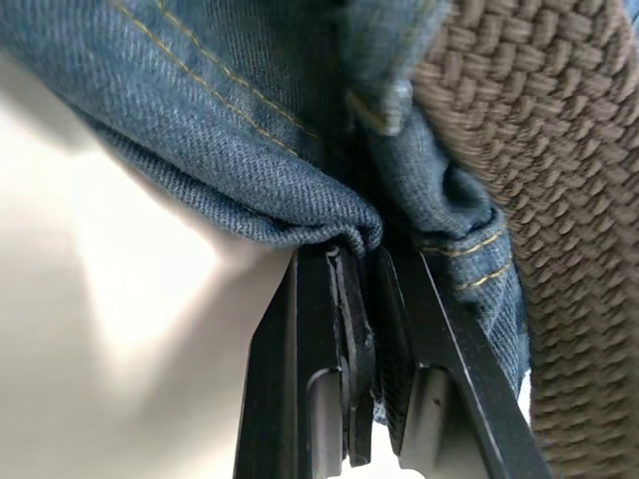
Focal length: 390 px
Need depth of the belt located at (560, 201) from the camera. 7.4 cm
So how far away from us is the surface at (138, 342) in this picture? 8.1 cm
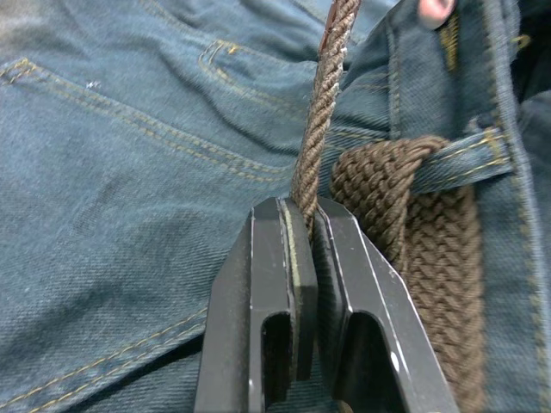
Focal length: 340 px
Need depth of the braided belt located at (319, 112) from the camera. 7.6 cm
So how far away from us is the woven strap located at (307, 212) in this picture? 7.6 cm
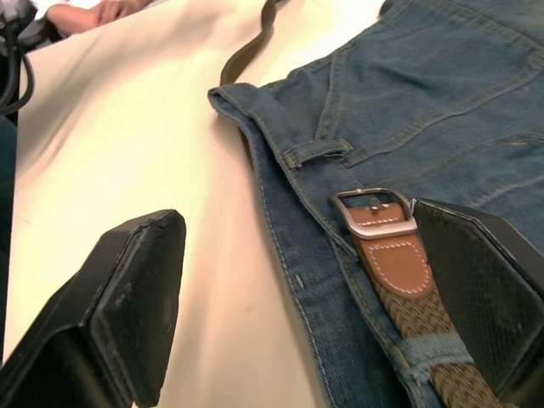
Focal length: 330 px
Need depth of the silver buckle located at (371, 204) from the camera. 18.6 cm
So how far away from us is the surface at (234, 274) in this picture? 18.8 cm
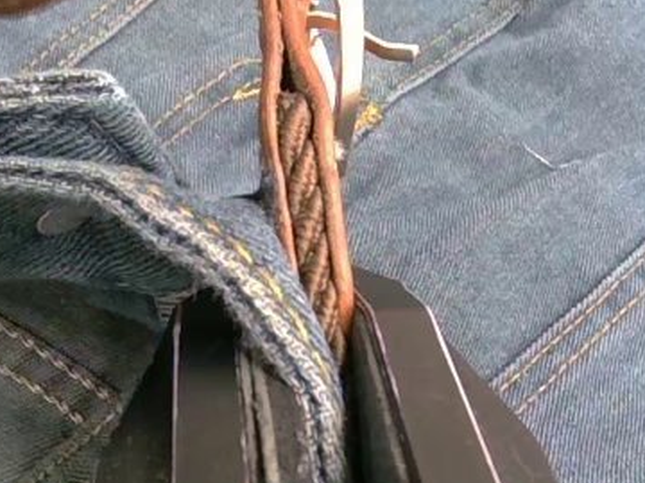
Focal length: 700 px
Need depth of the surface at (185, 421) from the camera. 5.8 cm
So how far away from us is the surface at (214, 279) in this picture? 6.6 cm
